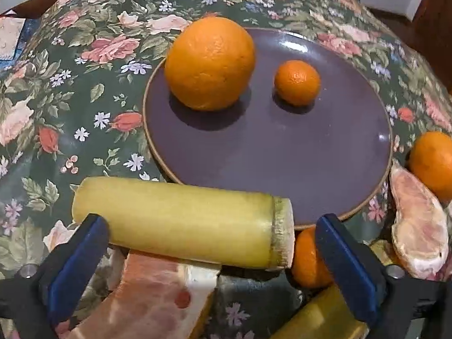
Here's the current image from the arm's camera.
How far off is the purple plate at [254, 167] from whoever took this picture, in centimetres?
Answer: approx. 16.9 cm
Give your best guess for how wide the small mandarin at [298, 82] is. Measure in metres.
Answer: approx. 0.037 m
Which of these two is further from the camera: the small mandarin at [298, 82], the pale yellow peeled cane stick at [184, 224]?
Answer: the small mandarin
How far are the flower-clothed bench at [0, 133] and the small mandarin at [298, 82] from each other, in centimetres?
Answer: approx. 24.4 cm
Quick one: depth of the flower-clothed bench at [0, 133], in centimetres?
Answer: approx. 16.2 cm
